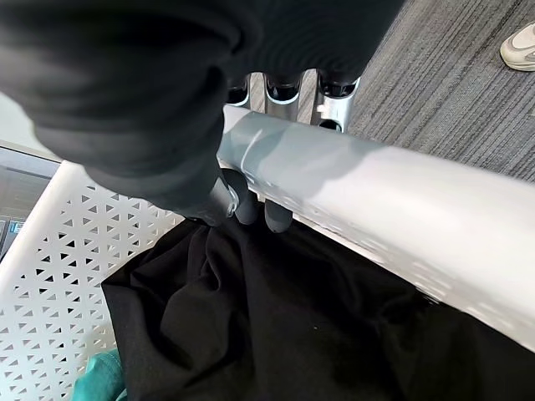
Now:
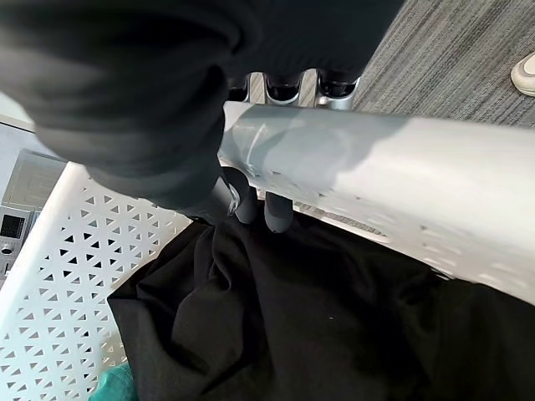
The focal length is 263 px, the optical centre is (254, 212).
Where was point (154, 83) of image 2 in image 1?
on the gripper
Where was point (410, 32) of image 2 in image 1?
hidden
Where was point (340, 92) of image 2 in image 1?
on the gripper
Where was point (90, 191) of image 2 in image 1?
hidden
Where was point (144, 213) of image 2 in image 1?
hidden
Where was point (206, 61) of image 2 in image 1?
on the gripper
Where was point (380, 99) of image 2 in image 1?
hidden
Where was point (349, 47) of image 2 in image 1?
on the gripper
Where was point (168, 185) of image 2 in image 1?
on the gripper
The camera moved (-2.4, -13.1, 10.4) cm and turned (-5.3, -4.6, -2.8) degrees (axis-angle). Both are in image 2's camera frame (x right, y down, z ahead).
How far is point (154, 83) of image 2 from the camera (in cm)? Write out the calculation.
Match in image 1: it moves with the camera, so can't triangulate
Estimated depth ≈ 4.7 cm
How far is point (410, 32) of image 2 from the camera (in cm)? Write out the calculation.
Match in image 1: hidden, so can't triangulate
Estimated depth ≈ 75.8 cm
